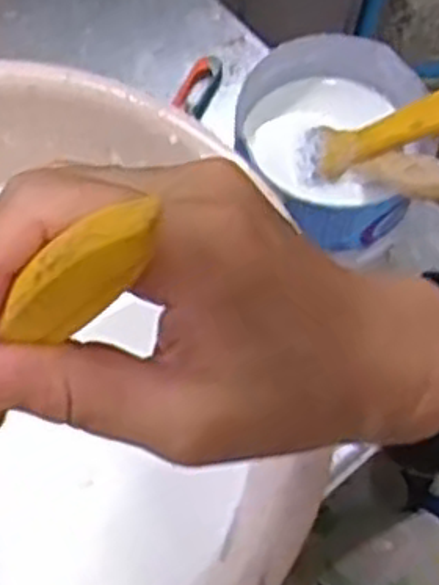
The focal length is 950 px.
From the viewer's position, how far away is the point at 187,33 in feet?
2.05

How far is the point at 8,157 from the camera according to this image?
0.50m

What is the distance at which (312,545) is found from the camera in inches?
22.70

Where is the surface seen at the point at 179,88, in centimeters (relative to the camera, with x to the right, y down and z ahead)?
(-2.5, -12.8, 60.1)

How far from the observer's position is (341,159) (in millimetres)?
510

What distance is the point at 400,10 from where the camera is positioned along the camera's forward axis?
153.6cm

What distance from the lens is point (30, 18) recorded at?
2.045ft

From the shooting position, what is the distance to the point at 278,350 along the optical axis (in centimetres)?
23.6

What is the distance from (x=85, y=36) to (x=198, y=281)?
1.449ft

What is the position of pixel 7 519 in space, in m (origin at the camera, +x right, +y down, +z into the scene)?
(-0.110, 0.117, 0.486)

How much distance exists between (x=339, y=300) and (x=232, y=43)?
1.315 feet

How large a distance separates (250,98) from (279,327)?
0.30 meters

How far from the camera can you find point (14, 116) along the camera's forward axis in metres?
0.48

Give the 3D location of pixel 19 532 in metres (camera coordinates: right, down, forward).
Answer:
(-0.103, 0.123, 0.485)

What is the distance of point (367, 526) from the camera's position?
1.879 feet

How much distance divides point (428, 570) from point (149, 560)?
0.17m
